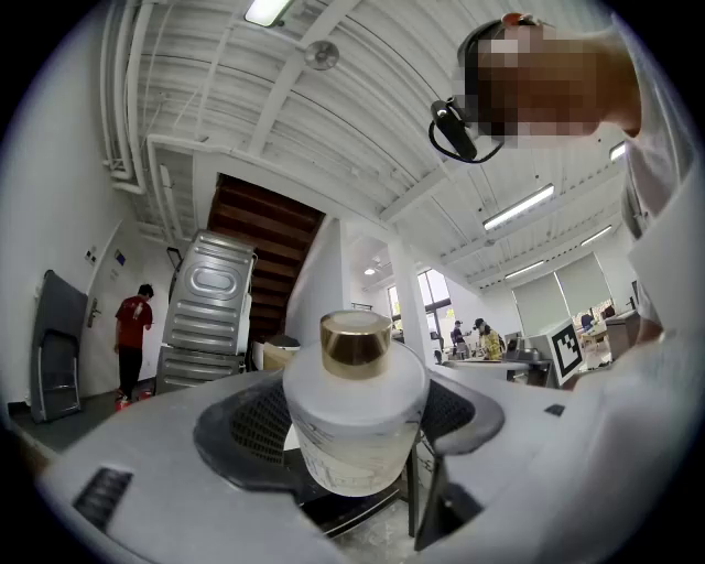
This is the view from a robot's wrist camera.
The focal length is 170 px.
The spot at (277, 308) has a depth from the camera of 9 feet.
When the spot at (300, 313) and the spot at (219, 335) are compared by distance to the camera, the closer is the spot at (219, 335).
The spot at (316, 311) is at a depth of 6 feet.
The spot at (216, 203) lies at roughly 5 feet from the camera.
